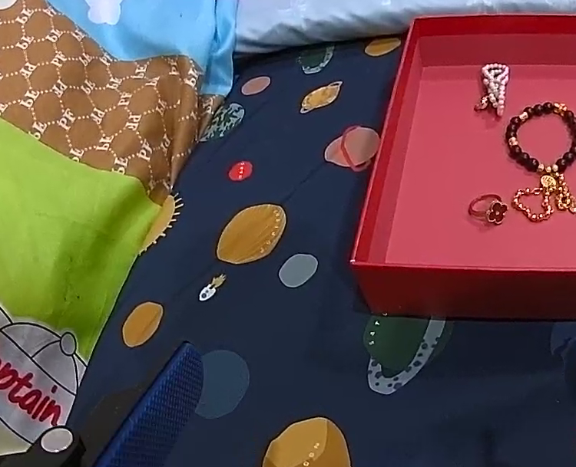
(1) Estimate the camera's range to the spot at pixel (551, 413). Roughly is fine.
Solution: 184 mm
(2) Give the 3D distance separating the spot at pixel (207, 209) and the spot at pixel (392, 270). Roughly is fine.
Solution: 181 mm
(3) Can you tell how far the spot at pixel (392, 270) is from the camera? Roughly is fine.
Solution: 209 mm
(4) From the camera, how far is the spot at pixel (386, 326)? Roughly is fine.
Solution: 245 mm
